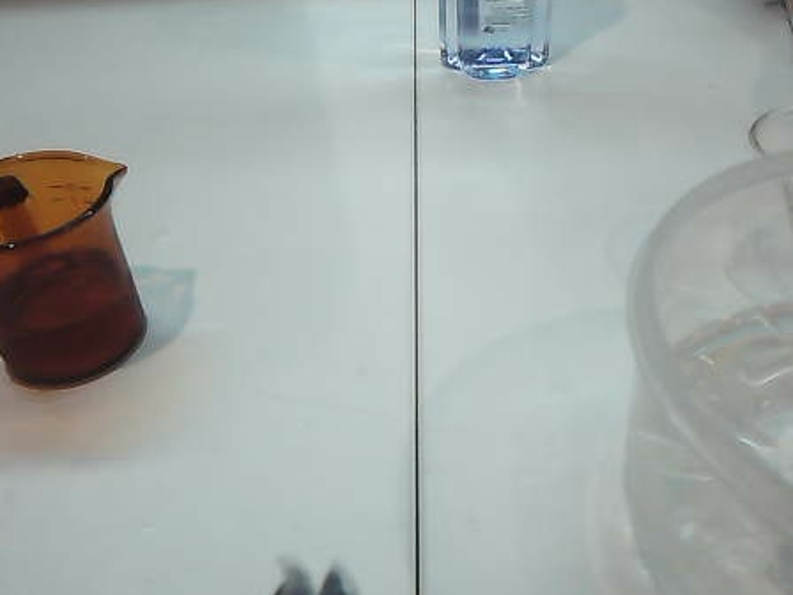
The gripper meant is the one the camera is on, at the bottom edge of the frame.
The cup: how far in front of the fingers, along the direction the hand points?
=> Roughly 15.0cm ahead of the tips.
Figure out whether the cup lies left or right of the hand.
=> Left, I think.
